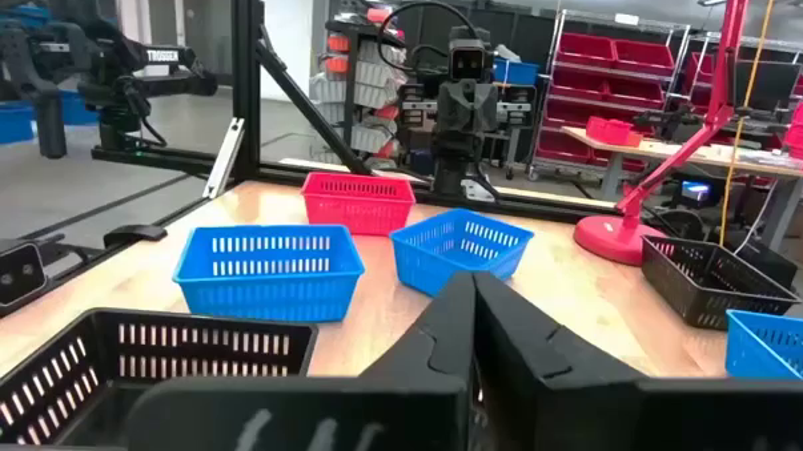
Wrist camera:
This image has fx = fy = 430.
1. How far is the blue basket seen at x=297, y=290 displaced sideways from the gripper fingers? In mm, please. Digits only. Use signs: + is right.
-121
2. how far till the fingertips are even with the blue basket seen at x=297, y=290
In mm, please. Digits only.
222
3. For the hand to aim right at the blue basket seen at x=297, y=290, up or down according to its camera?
down
